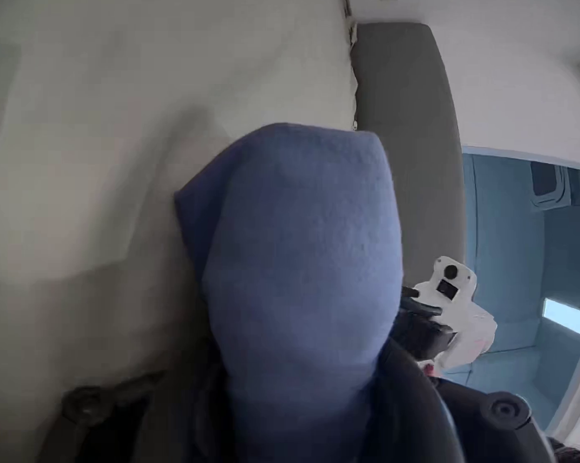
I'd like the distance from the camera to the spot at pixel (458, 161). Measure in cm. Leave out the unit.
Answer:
84.2
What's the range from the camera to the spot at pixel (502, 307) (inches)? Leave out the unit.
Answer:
80.2
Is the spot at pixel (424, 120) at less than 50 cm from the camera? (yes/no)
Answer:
No.
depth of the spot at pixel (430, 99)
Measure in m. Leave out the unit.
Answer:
0.877
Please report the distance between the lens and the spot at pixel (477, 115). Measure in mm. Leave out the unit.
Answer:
865
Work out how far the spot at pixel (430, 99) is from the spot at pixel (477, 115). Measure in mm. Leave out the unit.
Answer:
300
